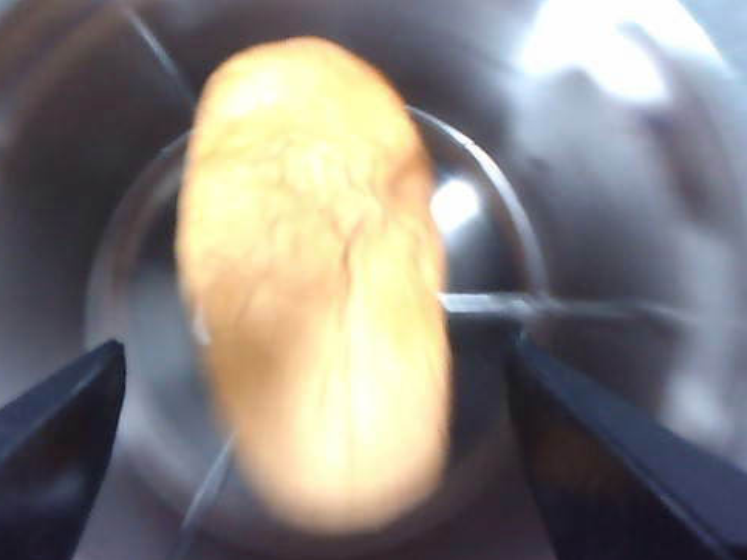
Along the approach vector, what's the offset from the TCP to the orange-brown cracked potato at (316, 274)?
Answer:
0.8 centimetres
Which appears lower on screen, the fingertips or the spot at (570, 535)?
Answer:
the spot at (570, 535)
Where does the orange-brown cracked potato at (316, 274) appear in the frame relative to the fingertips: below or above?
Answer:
above
